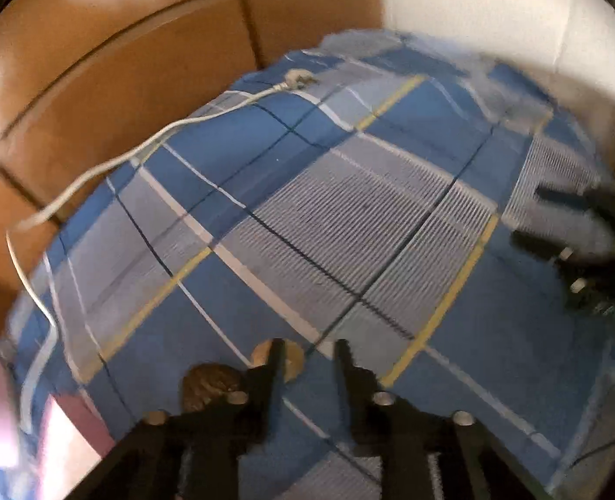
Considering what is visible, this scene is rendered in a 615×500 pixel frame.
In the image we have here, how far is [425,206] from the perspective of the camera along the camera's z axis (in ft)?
0.624

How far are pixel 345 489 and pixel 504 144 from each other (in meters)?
0.347

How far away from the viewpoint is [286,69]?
1.138 feet

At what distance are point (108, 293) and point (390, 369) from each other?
0.741ft

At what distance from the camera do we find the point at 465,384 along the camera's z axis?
12.2cm

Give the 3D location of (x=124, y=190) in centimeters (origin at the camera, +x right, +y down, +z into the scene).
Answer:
(-19.8, -7.0, 23.7)

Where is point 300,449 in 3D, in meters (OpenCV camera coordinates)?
(-0.004, 0.109, 0.117)

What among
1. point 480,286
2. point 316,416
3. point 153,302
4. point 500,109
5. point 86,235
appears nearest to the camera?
point 316,416

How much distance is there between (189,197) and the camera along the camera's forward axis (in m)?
0.223

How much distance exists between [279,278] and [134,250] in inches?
5.43

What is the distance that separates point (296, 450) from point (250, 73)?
465 mm

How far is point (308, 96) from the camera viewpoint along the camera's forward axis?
24.4cm

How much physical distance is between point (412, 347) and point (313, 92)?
0.251 meters

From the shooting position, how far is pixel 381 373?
0.135 meters

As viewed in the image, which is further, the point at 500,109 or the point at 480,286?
the point at 500,109

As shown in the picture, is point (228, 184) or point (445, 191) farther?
point (228, 184)

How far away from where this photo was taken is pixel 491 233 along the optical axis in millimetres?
171

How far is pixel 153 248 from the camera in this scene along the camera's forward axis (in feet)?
0.652

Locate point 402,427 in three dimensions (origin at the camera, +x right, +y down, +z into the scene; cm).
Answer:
(2.6, 4.8, 5.8)

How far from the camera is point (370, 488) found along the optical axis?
0.099 m

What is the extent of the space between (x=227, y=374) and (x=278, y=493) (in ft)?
0.256

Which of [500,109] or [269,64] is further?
[269,64]

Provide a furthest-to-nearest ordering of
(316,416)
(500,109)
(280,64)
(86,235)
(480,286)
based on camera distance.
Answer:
(280,64)
(500,109)
(86,235)
(480,286)
(316,416)
